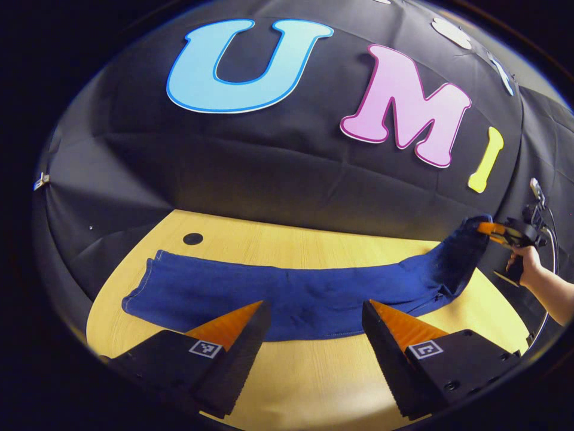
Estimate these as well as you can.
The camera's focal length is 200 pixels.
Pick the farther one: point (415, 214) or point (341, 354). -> Point (415, 214).
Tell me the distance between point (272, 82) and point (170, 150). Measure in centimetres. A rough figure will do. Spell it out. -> Thirty centimetres.
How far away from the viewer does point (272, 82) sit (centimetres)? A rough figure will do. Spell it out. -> Twenty-nine centimetres.
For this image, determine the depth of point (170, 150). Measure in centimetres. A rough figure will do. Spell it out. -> Forty centimetres.
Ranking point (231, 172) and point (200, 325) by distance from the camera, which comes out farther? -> Point (231, 172).
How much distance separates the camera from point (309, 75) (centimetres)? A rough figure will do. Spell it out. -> Twenty-eight centimetres.
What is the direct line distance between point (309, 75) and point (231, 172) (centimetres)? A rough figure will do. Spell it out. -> Thirty-one centimetres.
